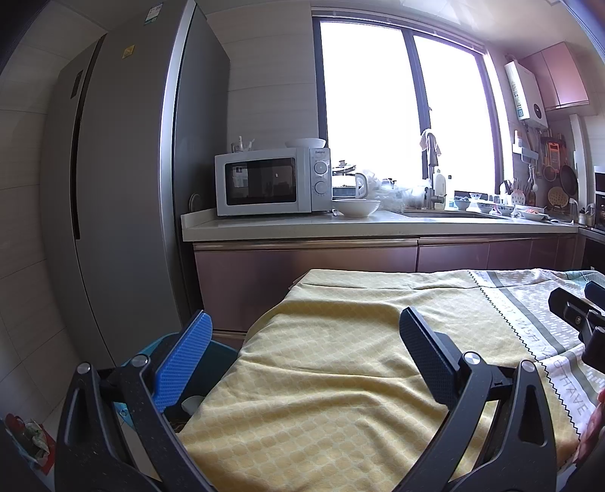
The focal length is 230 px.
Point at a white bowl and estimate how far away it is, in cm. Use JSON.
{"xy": [351, 207], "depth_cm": 80.6}
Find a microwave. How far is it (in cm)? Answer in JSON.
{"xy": [274, 180], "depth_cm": 83.0}
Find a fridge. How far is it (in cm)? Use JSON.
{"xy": [135, 130], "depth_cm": 51.1}
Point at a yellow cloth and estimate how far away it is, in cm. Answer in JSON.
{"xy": [324, 402], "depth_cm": 16.9}
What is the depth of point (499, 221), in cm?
68.4
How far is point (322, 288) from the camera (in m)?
0.42
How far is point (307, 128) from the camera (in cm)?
113.3
